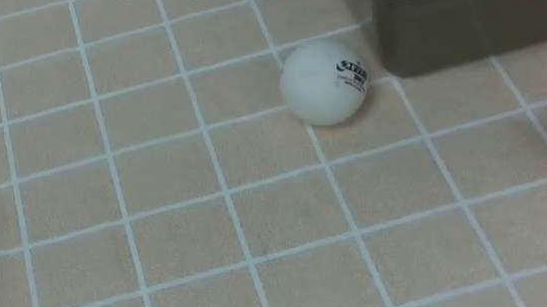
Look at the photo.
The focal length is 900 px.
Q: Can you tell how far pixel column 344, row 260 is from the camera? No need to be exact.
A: Somewhere near 15 inches.
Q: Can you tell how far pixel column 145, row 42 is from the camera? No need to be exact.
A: Somewhere near 19 inches.
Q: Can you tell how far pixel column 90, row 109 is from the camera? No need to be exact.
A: Somewhere near 18 inches.
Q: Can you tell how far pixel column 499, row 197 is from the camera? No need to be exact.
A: Somewhere near 16 inches.
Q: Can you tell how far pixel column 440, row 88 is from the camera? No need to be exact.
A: Somewhere near 18 inches.
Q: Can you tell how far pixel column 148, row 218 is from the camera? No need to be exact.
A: Somewhere near 16 inches.
